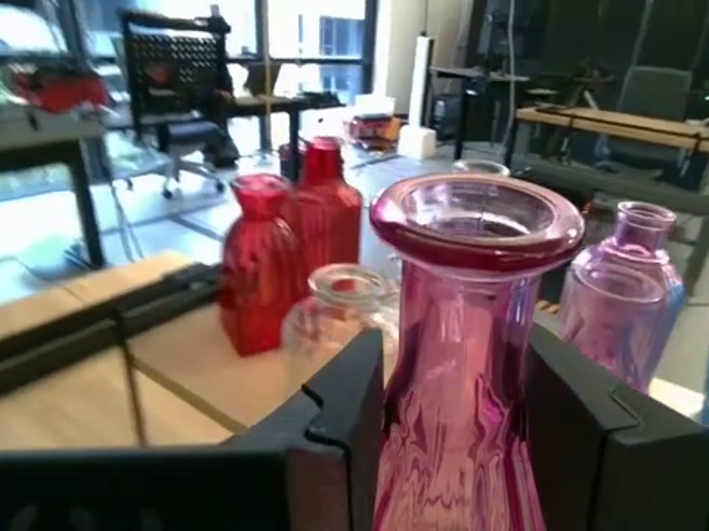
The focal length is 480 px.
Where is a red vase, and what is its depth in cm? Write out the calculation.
Location: (263, 275)
Endpoints: (262, 174), (262, 351)
Span in the image = 351 − 174 = 177 px
Actual span ≈ 11.5 cm
Depth = focal length × actual span ÷ span in the image = 480 × 11.5 ÷ 177 = 31.2 cm
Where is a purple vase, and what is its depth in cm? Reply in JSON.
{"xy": [486, 250], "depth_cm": 7.0}
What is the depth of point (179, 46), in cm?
200.5
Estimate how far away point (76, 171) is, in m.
2.136
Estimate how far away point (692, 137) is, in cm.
251.7
